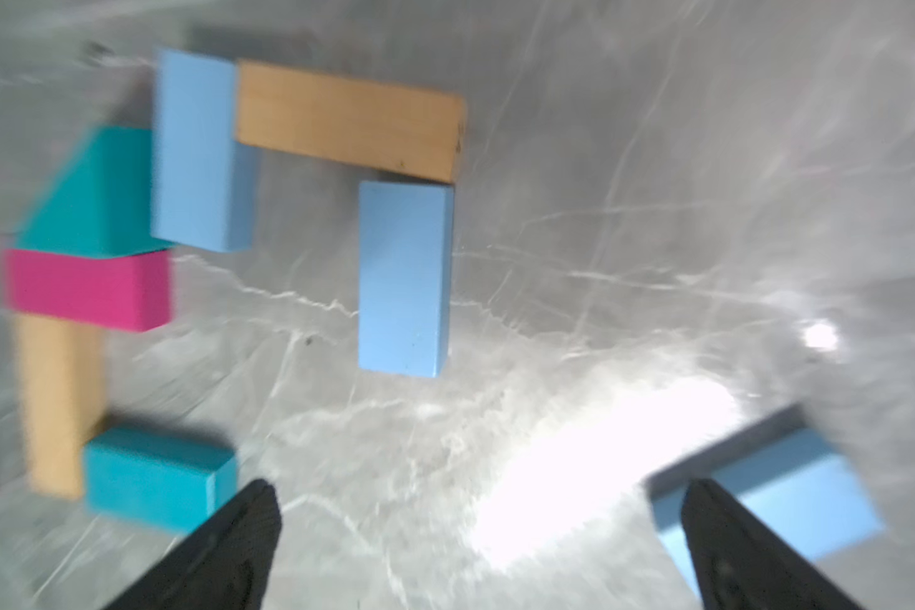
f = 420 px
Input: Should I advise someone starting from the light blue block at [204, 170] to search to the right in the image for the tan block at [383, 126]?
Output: yes
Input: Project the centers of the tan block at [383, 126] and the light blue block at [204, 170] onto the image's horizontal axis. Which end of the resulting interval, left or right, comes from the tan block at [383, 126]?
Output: right
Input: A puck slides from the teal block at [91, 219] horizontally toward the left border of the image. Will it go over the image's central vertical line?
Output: no
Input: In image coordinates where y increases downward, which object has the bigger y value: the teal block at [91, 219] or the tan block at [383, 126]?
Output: the teal block
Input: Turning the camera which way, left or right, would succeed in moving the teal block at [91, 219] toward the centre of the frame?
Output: left
